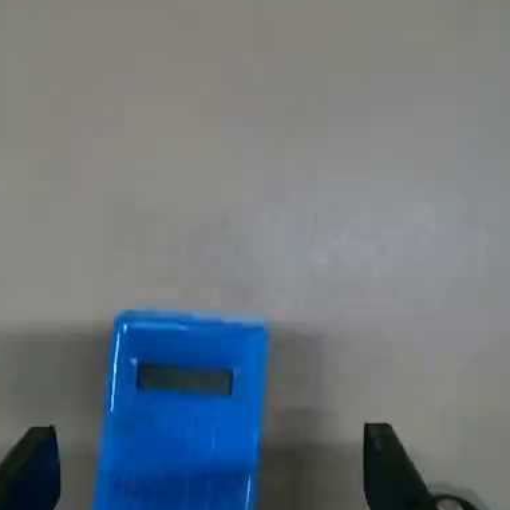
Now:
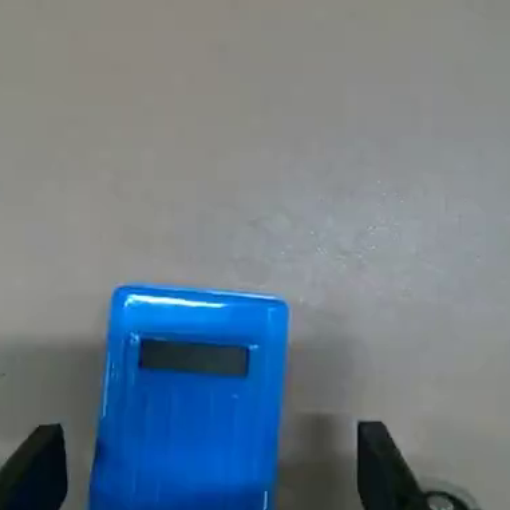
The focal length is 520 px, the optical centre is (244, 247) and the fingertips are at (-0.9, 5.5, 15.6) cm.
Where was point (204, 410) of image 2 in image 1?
[192, 422]
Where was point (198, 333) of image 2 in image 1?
[188, 359]
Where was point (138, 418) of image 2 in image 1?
[134, 427]
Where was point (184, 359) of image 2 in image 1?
[175, 379]
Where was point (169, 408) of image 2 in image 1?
[161, 421]
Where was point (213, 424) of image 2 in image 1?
[200, 433]
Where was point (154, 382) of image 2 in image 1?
[149, 399]
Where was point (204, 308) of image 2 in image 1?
[193, 336]
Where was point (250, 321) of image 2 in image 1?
[234, 347]
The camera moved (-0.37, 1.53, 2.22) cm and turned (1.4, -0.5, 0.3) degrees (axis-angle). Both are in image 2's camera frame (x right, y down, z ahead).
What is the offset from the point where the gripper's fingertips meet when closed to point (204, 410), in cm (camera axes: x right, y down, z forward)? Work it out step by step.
Same point in image 1: (192, 422)
Lens distortion: small
With the camera's turn undone = (192, 422) rotated by (-1.4, 0.5, -0.3) degrees = (197, 436)
Parallax in y = 436 - 410 = 26 px
Pixels from centre = 436 - 247 = 189 px
Depth = (focal length * move down - pixels from centre * move ahead) / parallax = (520 * 1.53 - 189 * 2.22) / 26 = (795.6 - 419.58) / 26 = 376.02 / 26 = 14.5 cm
Right of the camera = (x - centre x) * depth / focal length = (204 - 244) * 14.5 / 520 = -1.1 cm
Down from the camera = (y - centre y) * depth / focal length = (410 - 247) * 14.5 / 520 = 4.5 cm
From the fingertips = (right, down, depth) - fingertips = (-1.1, 4.5, 14.5) - (-0.9, 5.5, 15.6) = (-0.2, -1.0, -1.1) cm
Between the fingers? maybe
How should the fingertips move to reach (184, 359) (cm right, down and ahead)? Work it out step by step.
Same point in image 1: (175, 379)
Lens distortion: small
With the camera's turn undone = (175, 379) rotated by (-1.4, 0.5, -0.3) degrees = (180, 393)
Parallax in y = 393 - 359 = 34 px
Pixels from centre = 393 - 247 = 146 px
Depth = (focal length * move down - pixels from centre * move ahead) / parallax = (520 * 1.53 - 146 * 2.22) / 34 = (795.6 - 324.12) / 34 = 471.48 / 34 = 13.9 cm
Right of the camera = (x - centre x) * depth / focal length = (184 - 244) * 13.9 / 520 = -1.6 cm
Down from the camera = (y - centre y) * depth / focal length = (359 - 247) * 13.9 / 520 = 3.0 cm
From the fingertips = (right, down, depth) - fingertips = (-1.6, 3.0, 13.9) - (-0.9, 5.5, 15.6) = (-0.7, -2.5, -1.7) cm
Between the fingers? no
